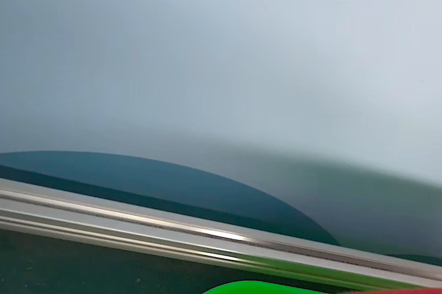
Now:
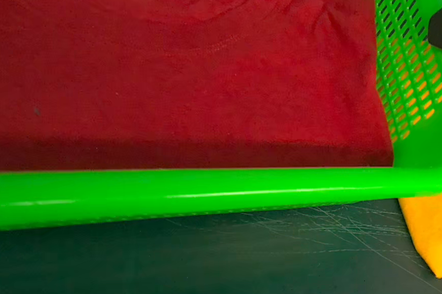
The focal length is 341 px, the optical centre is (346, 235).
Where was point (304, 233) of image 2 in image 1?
out of view
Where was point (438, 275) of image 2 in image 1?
out of view
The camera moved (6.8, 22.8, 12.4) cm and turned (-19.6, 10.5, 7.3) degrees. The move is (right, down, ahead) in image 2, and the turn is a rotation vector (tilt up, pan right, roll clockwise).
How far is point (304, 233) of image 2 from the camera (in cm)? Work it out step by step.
In image 1: out of view, so can't triangulate
Depth ≈ 24.6 cm
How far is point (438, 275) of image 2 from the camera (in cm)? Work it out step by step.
In image 1: out of view, so can't triangulate
Depth ≈ 27.9 cm
